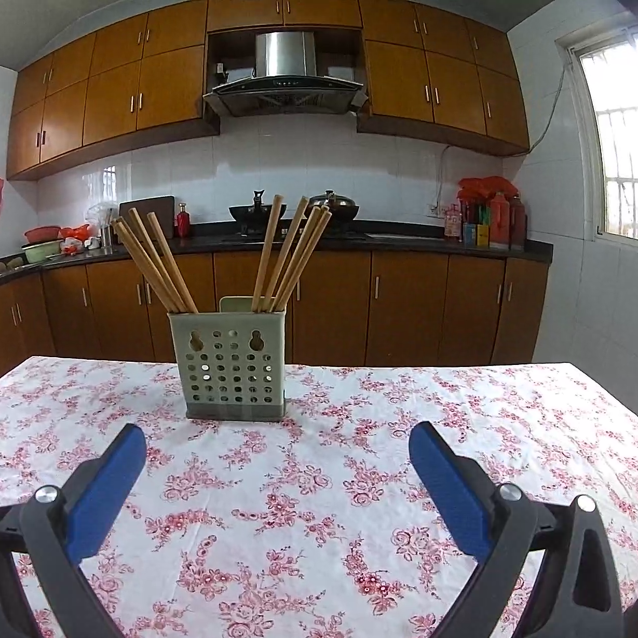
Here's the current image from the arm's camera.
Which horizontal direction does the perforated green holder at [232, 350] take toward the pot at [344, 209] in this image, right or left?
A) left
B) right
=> B) right
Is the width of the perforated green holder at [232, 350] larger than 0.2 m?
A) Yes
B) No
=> B) No
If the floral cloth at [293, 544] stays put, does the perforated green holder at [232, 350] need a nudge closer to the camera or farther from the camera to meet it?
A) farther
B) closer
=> B) closer
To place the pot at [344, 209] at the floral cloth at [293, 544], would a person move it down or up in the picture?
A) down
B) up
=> A) down
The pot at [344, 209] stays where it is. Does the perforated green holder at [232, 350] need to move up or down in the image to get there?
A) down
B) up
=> B) up
